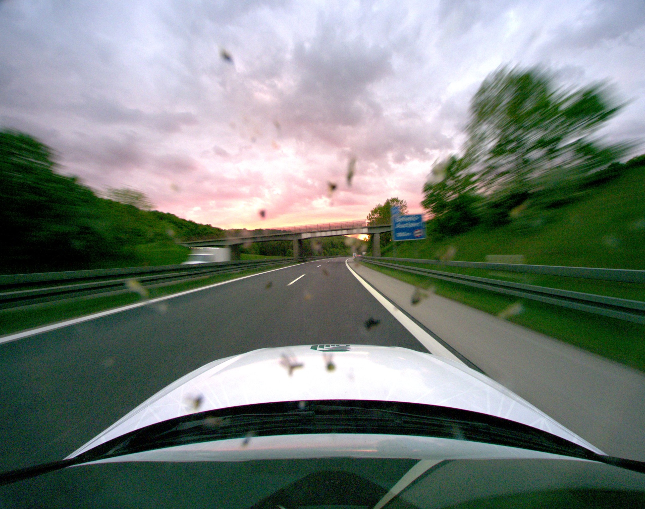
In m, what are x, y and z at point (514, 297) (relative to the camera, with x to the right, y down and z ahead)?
(4.85, 1.13, 6.22)

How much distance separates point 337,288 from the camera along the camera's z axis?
35.9ft

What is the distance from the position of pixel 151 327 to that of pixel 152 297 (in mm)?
4630

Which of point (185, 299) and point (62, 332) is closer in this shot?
point (62, 332)

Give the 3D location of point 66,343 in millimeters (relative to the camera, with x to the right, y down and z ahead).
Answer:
(-4672, 1596, 4329)

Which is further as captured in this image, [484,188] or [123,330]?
[484,188]

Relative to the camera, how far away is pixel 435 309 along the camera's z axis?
6.48m

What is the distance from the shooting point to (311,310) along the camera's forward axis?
662cm

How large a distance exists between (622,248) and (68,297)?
52.7 ft

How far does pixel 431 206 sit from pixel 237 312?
2317cm

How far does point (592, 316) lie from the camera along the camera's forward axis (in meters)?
4.55

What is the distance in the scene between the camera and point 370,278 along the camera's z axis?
15168 mm

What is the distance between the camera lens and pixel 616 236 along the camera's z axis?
8.17 m

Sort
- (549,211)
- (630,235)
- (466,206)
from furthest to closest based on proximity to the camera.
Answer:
1. (466,206)
2. (549,211)
3. (630,235)

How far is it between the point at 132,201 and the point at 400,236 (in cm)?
3134

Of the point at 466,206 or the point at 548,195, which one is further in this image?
the point at 466,206

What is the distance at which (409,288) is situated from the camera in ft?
34.1

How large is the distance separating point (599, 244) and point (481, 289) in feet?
15.3

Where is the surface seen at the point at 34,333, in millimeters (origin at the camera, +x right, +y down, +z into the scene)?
(-5914, 1604, 4883)

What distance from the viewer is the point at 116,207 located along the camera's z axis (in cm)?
3014

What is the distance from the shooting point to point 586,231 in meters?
9.61

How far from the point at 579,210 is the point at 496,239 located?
3.92 metres

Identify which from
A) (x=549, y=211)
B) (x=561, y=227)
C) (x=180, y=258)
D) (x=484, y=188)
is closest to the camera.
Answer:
(x=561, y=227)
